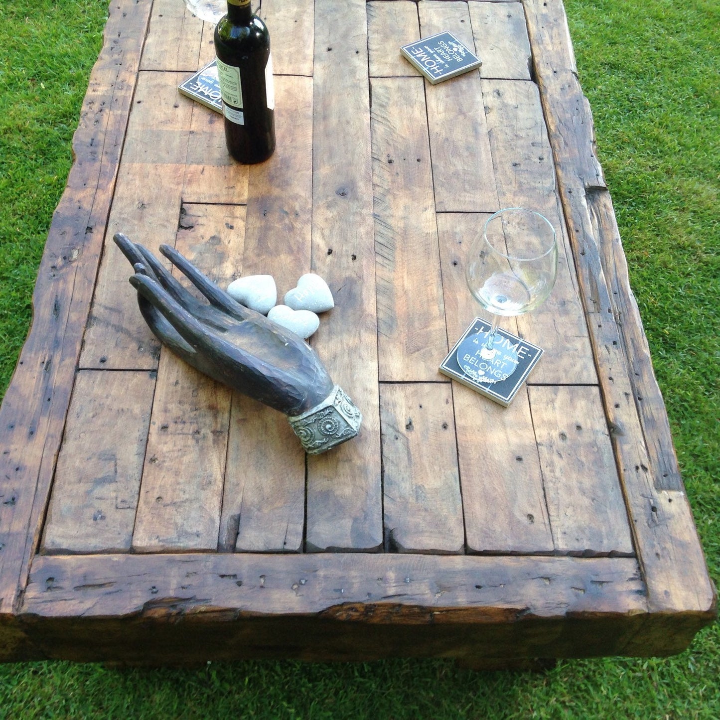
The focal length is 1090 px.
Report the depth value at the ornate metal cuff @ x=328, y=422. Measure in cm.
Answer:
134.2 cm.
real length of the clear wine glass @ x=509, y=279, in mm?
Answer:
223 mm.
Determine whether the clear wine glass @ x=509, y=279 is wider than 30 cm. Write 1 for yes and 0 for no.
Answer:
0
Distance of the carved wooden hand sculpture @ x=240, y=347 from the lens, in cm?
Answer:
137.8 cm.
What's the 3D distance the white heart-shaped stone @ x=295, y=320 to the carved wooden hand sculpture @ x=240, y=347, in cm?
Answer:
10.6 cm.
